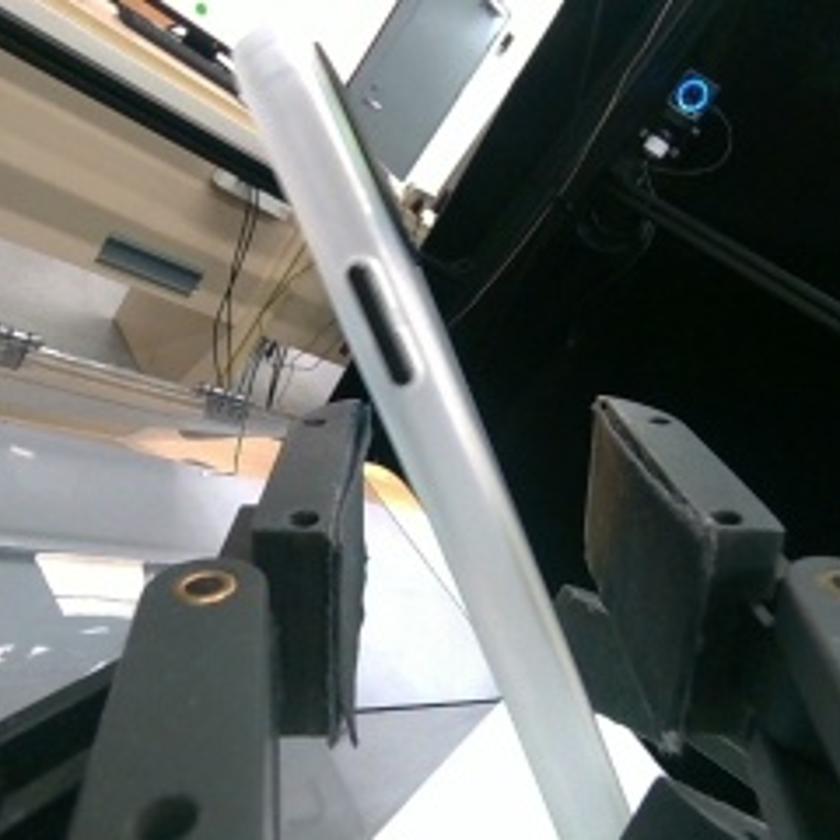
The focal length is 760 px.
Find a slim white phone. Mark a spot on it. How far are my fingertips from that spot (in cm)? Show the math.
Where the fingertips would meet: at (465, 470), depth ≈ 11.4 cm
Slim white phone: at (334, 183), depth ≈ 9.1 cm
Forward = object depth - fingertip depth = 9.1 - 11.4 = -2.3 cm
Right of the fingertips ≈ -1.8 cm
Down from the fingertips ≈ -3.6 cm
Total distance = √(forward² + right² + down²) = √((-2.3)² + (-1.8)² + (-3.6)²) = 4.6 cm
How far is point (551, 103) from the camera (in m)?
1.392
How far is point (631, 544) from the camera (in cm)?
9.4
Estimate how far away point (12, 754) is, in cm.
6.1
